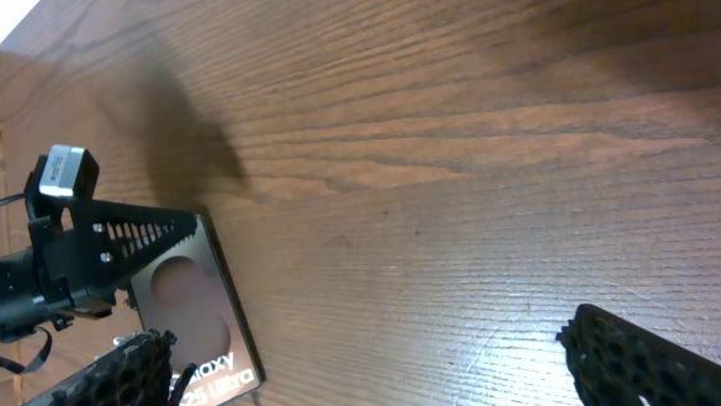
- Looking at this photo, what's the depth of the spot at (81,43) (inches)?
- I'd estimate 19.9in.
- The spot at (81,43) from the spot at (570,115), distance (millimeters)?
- Somewhere around 578mm.
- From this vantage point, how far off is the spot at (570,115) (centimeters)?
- Close to 19.9cm.
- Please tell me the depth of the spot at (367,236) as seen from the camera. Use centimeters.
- About 27.0cm from the camera.
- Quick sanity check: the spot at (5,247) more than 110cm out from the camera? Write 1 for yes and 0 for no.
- 0
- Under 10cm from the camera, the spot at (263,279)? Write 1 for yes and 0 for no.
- 0
